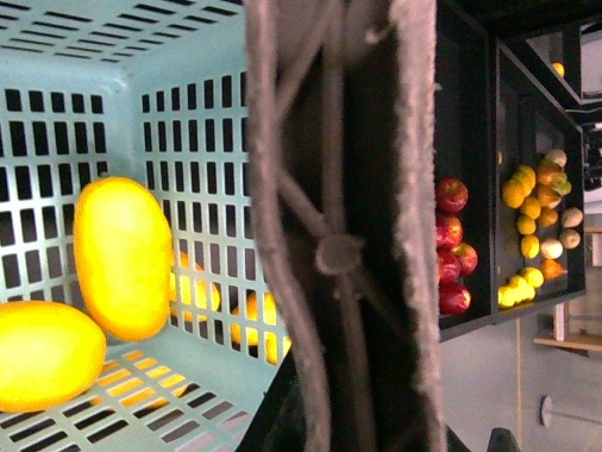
Quick one: depth of the spot at (169, 7)?

Roughly 21.9 centimeters.

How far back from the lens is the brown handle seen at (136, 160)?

I can't tell, because I don't see any brown handle.

